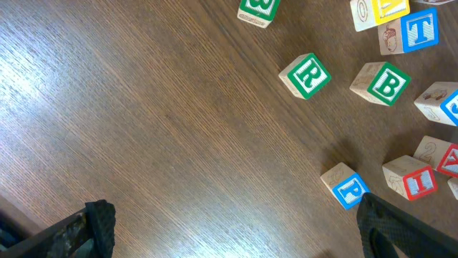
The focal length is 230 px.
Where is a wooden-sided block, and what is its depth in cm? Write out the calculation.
Location: (344, 183)
Endpoints: (333, 194), (358, 174)
Apparent span = sqrt((358 - 333)^2 + (194 - 174)^2) = 32 px
True span: about 3.2 cm
Distance = focal length * true span / apparent span = 230 * 3.2 / 32 = 23.0 cm
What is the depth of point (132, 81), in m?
0.234
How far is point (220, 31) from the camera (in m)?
0.224
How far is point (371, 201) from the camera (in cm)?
8.3
